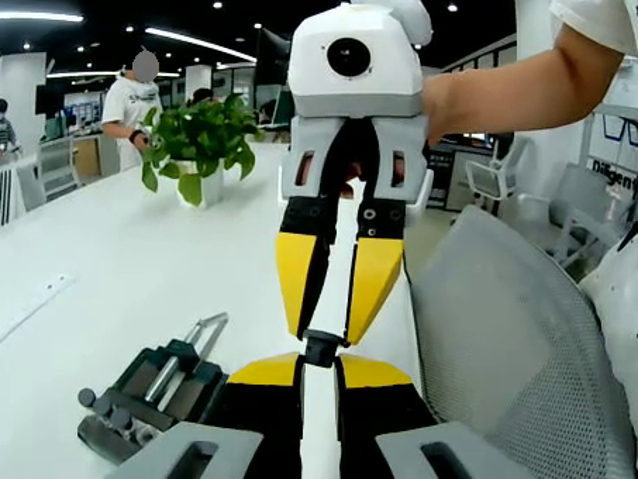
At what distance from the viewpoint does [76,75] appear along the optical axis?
13.087ft

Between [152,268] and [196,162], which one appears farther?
[196,162]

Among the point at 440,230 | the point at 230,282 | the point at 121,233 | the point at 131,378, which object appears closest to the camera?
the point at 131,378

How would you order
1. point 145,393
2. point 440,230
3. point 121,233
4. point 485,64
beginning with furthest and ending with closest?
point 485,64 → point 440,230 → point 121,233 → point 145,393

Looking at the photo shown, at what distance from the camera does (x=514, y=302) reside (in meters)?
0.260

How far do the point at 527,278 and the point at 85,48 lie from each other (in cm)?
690.7

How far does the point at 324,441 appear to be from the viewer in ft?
0.766

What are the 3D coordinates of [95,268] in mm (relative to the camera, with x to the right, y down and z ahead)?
(-431, 61, 454)

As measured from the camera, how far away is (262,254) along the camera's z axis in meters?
0.555

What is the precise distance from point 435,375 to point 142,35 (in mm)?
6360

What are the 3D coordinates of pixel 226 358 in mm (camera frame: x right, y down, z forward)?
(-109, 142, 321)

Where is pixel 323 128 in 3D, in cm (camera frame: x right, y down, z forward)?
(0.3, -6.7, 17.2)

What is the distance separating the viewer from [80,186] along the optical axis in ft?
7.630

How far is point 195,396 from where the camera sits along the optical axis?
0.784ft

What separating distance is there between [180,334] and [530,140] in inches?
114.50

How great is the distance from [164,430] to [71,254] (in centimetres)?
52.9

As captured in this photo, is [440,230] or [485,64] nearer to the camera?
[440,230]

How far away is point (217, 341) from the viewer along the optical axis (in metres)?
0.344

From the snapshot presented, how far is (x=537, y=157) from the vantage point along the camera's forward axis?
201.8 centimetres

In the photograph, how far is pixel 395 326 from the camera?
1.278 ft

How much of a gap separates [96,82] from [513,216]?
7.308m

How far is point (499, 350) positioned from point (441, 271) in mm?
176
